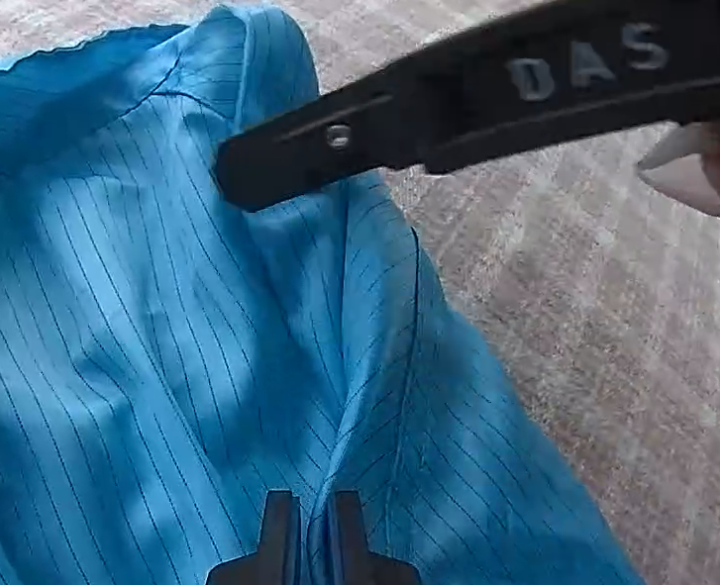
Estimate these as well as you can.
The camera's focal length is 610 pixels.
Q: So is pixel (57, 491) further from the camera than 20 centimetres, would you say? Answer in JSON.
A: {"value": false}
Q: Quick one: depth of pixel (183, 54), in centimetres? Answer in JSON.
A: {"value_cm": 14.8}
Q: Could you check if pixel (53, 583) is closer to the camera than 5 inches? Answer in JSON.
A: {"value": true}
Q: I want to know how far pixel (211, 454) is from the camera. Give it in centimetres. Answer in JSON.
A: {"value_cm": 11.4}
